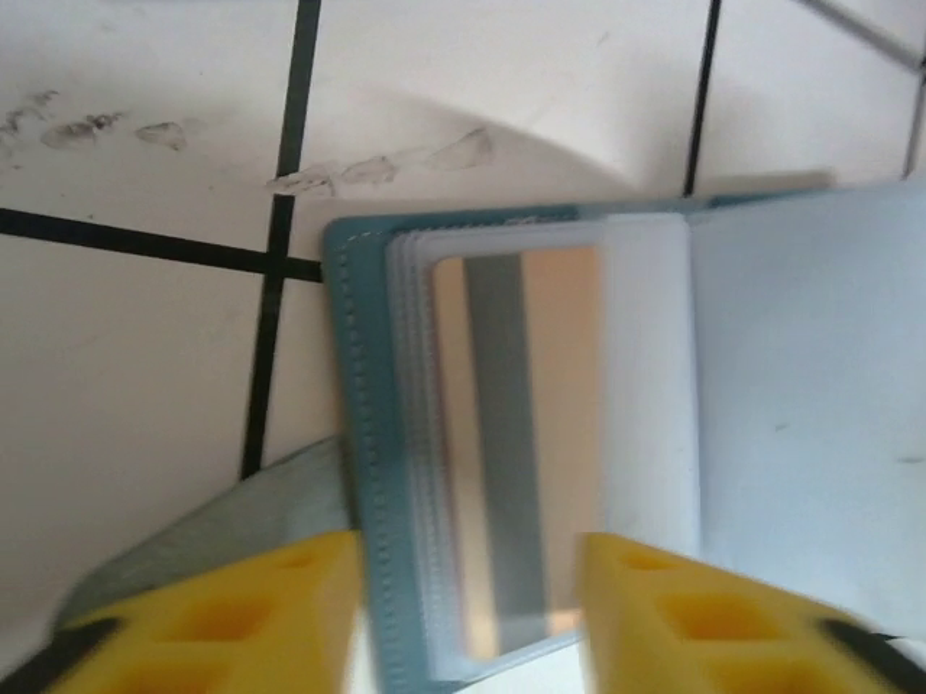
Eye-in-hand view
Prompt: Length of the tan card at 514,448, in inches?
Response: 3.3 inches

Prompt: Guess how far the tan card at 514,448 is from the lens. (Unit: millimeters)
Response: 119 millimeters

